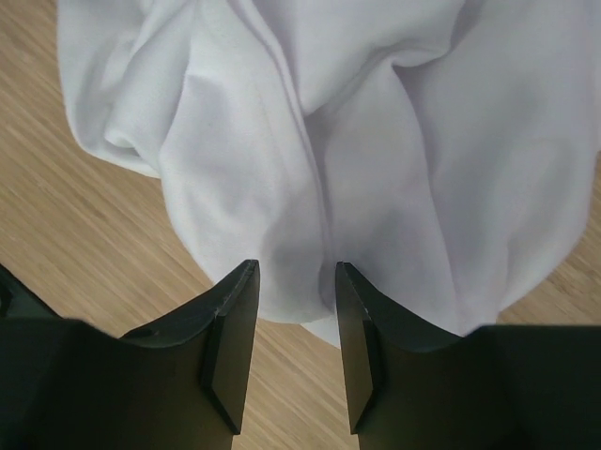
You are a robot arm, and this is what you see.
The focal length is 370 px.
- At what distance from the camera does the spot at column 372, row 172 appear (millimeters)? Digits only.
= 134
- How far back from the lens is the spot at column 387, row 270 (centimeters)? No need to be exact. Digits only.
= 14
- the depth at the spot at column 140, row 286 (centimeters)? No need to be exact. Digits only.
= 25
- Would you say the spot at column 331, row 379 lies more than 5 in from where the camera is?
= Yes.
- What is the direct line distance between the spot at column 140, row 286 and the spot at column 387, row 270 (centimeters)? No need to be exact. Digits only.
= 18
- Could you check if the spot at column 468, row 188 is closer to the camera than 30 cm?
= Yes.
